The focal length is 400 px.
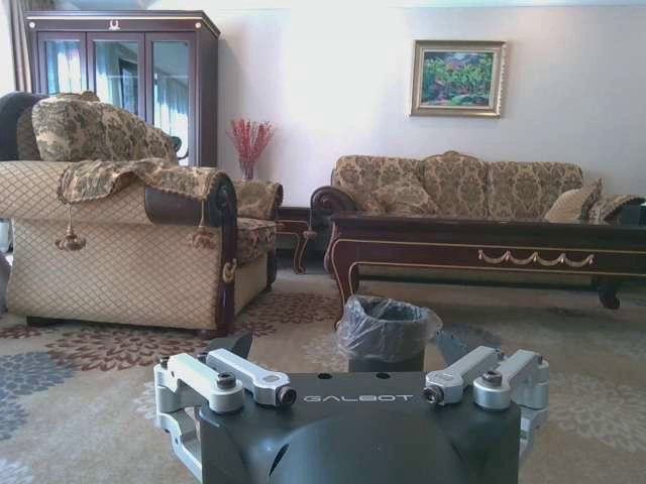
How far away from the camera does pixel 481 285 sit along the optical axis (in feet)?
9.30

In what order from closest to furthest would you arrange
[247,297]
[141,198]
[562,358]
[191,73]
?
1. [141,198]
2. [562,358]
3. [247,297]
4. [191,73]

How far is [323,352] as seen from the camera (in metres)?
1.49

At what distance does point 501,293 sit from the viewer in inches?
102.13

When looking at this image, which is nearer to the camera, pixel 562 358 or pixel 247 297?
pixel 562 358

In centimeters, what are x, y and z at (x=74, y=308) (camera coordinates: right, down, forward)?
(-99.4, 24.0, 156.5)

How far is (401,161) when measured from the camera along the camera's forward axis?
3350 millimetres

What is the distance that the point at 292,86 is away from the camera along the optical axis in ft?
11.91

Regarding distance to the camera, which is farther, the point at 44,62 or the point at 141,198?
the point at 44,62

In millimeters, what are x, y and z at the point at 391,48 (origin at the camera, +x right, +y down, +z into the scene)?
(591, -1771, 3516)

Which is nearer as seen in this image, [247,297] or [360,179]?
[247,297]

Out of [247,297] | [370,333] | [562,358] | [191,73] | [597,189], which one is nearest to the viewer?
[370,333]

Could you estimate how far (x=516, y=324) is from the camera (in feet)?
6.26

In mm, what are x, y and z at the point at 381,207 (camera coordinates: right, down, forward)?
(430, -309, 3039)

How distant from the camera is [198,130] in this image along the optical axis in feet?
11.00

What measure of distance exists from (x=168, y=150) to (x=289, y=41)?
1.94m

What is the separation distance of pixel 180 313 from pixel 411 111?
2844 mm

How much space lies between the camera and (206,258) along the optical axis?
5.003ft

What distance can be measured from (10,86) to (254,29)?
2.07m

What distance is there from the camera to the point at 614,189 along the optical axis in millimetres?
3408

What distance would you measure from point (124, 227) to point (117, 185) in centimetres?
23.1

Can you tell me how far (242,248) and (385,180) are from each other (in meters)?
1.90

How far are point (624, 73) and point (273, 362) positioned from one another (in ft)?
12.71
